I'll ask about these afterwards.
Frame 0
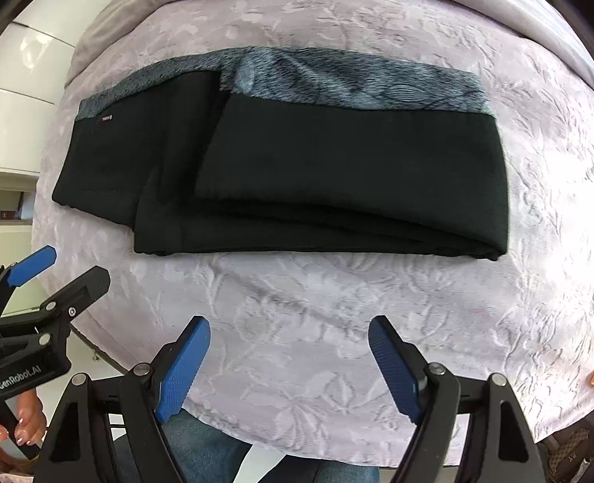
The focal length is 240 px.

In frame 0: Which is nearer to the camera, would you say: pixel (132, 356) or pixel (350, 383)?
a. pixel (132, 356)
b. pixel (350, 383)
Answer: b
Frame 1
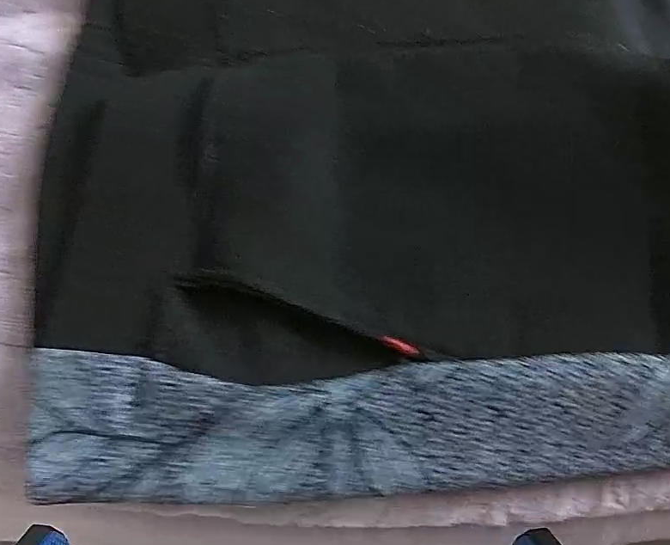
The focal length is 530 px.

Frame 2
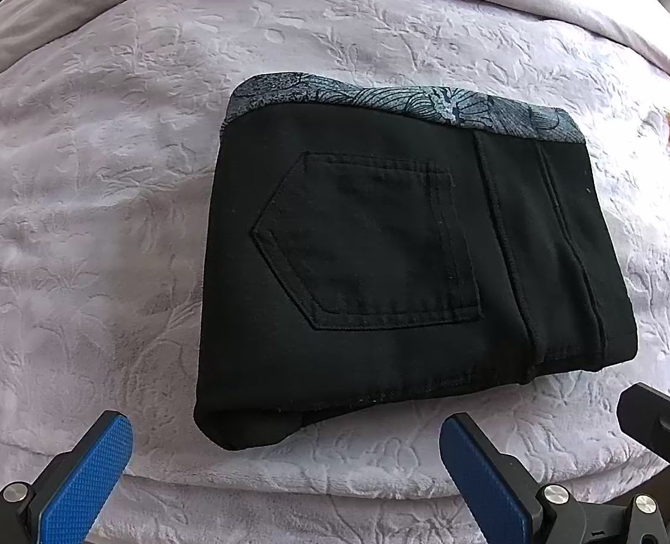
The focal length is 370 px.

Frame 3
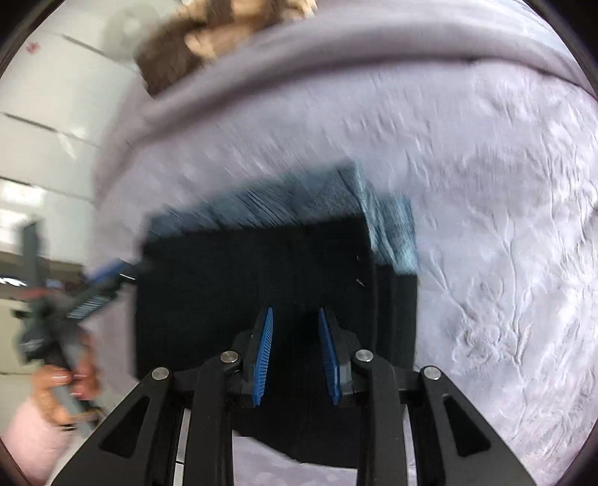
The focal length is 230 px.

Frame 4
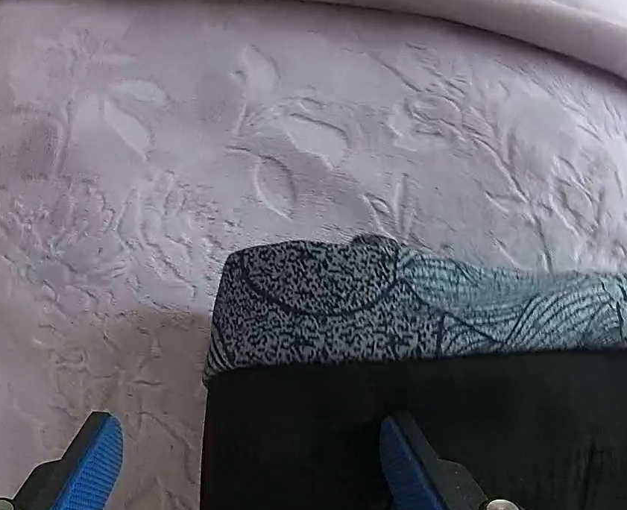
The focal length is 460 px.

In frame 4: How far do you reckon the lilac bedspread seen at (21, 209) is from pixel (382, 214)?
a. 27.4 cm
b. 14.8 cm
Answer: b
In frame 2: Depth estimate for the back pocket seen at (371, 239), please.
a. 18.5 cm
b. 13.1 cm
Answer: a
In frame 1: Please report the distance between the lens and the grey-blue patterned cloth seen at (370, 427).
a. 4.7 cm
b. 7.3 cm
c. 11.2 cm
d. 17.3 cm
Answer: d
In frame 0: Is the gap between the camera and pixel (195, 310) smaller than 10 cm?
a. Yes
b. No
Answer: b
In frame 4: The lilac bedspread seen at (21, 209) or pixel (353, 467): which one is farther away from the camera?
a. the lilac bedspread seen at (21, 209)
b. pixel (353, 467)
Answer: a
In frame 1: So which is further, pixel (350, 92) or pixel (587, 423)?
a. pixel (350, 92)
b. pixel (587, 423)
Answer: a
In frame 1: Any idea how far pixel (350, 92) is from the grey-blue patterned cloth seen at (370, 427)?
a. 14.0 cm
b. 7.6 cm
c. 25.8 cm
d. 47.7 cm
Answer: a
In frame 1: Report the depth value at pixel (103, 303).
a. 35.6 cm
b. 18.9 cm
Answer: b
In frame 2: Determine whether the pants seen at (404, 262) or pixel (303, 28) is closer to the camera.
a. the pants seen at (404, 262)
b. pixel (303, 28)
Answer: a
